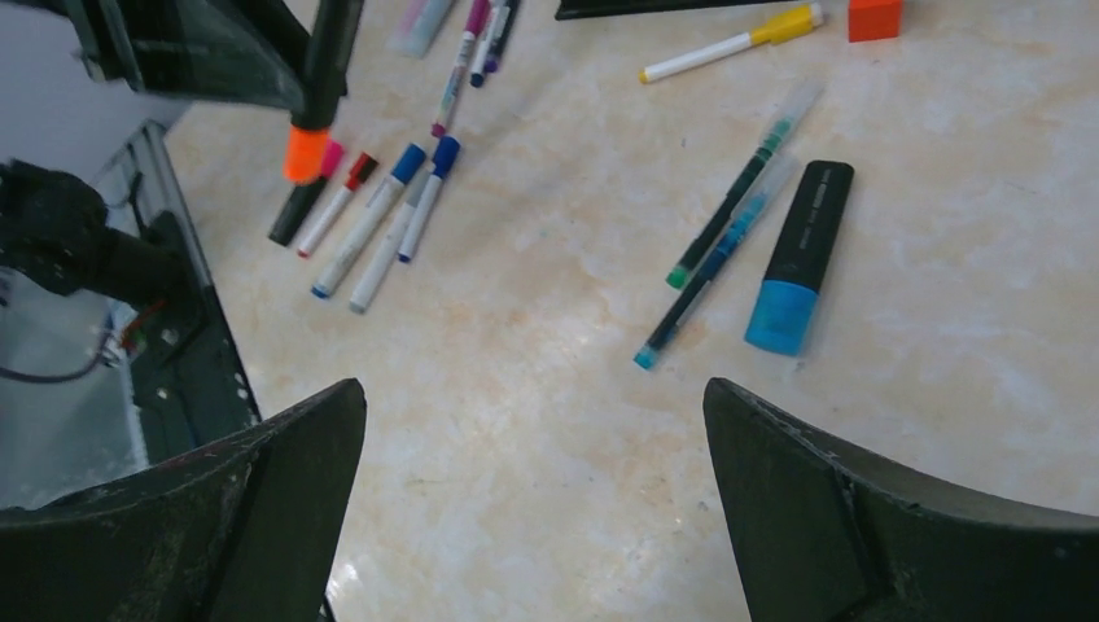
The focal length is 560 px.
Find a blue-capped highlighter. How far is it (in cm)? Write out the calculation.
Position in the image: (784, 303)
Endpoints: (776, 247), (827, 263)
Size in the image = sqrt((827 - 776)**2 + (263 - 247)**2) = 53 px
True size ~ 2.5 cm
Distance = focal length * true size / size in the image = 560 * 2.5 / 53 = 26.4 cm
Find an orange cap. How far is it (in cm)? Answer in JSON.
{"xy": [307, 141], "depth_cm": 28.9}
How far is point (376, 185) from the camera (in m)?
0.47
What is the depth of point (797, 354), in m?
0.28
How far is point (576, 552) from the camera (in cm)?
29.2
